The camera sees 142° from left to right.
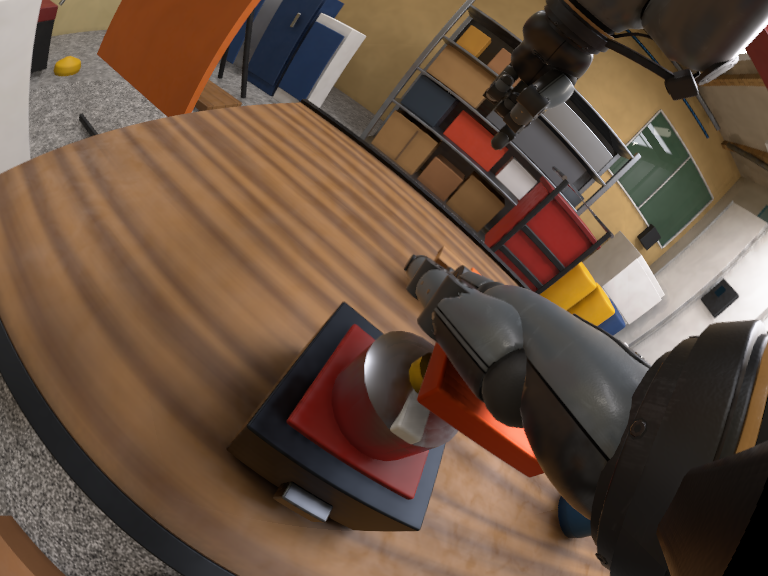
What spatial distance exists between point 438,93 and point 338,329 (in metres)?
3.275

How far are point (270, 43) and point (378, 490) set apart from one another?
3.624 meters

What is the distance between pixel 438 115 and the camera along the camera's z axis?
9.365ft

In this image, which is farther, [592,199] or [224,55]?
[592,199]

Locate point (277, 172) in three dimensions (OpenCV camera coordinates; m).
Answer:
(-0.173, -0.187, 0.460)

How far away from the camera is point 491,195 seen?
3.157 metres

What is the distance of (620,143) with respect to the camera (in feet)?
7.411

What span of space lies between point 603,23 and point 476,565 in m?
0.517

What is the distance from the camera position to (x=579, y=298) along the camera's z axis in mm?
2807

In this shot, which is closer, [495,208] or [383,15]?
[495,208]

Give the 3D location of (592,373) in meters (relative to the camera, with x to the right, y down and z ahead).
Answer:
(0.045, 0.019, 0.055)

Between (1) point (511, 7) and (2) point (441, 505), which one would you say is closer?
(2) point (441, 505)

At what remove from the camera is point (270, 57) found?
2.440m

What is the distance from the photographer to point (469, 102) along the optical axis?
2709mm

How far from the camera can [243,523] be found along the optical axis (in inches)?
6.66

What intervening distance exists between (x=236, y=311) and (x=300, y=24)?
10.741ft

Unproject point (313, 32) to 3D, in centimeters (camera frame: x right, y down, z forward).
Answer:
(-67.1, -243.2, 220.0)

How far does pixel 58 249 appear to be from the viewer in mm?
180

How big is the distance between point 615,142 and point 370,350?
366.7 cm

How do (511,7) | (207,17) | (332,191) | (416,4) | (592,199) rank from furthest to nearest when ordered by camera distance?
1. (416,4)
2. (511,7)
3. (592,199)
4. (207,17)
5. (332,191)

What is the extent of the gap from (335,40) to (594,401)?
3191 millimetres

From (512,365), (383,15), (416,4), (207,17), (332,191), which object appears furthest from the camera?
(383,15)

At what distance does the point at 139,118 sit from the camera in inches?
56.28
